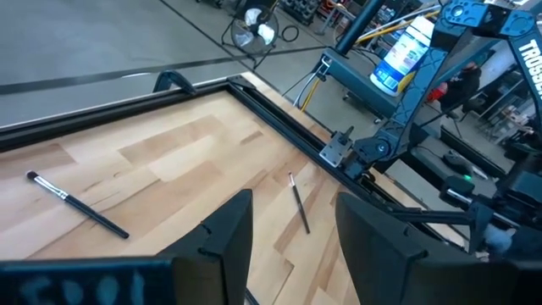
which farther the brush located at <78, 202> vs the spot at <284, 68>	The spot at <284, 68>
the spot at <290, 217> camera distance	474 millimetres
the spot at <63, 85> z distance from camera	1586 millimetres
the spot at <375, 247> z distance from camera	74 millimetres
